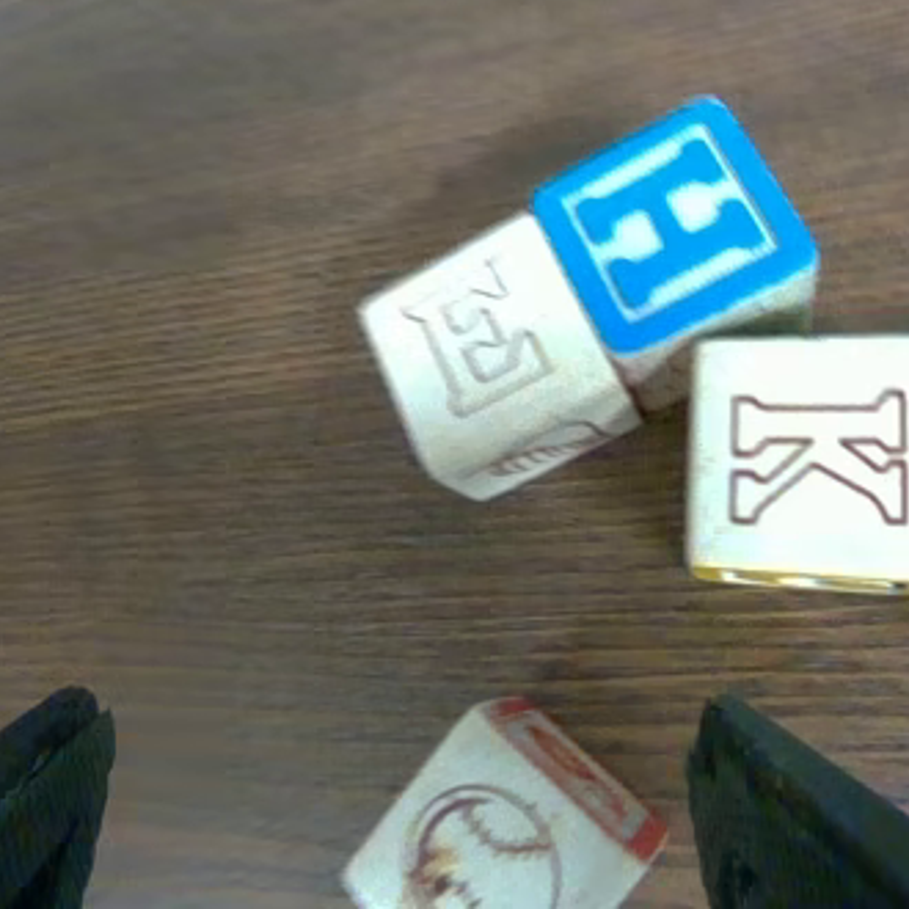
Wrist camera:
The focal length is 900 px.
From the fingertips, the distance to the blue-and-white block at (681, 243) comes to 77 mm.
